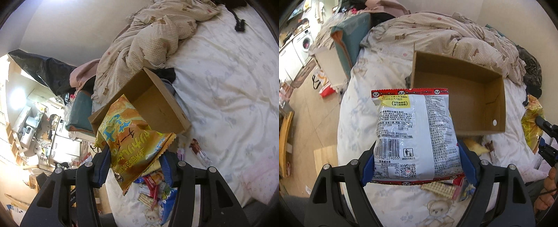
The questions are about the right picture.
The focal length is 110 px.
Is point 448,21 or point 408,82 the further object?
point 448,21

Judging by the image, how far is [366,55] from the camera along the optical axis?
44.0cm

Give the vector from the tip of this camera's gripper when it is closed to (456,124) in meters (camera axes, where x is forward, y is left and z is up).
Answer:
(0.182, -0.114, -0.003)

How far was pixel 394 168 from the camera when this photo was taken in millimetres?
78

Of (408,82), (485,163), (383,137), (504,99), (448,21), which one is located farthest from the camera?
(448,21)

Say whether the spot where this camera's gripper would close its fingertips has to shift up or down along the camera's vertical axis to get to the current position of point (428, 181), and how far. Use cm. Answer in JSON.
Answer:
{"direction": "down", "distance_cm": 2.7}

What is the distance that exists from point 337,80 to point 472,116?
1012 millimetres

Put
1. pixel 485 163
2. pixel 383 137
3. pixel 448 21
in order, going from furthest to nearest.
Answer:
1. pixel 448 21
2. pixel 383 137
3. pixel 485 163

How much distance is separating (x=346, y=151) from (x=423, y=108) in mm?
267

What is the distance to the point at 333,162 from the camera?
44.1 cm

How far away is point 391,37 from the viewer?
19.40 inches

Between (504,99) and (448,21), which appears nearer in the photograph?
(504,99)

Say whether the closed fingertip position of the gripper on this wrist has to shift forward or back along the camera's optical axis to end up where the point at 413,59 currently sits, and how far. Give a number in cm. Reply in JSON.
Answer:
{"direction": "forward", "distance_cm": 9.1}

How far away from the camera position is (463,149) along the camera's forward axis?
89mm

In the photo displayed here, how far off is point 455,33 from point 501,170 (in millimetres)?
637

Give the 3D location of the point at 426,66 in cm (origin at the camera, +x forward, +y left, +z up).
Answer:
(28.8, -2.2, 12.9)

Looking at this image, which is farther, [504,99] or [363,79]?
[363,79]

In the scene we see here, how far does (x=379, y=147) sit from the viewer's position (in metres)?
0.08

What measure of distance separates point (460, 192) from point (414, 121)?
10.11 inches

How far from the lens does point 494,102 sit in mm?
299

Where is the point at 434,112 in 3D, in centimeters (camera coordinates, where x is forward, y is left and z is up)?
(11.0, -1.6, 0.0)

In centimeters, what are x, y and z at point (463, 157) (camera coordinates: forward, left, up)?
(8.5, -4.0, -4.1)

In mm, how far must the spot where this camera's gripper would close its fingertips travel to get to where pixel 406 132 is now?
42

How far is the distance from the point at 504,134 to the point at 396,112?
0.42m

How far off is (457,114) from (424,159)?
265mm

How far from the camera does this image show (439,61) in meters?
0.25

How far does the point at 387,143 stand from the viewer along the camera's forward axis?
86mm
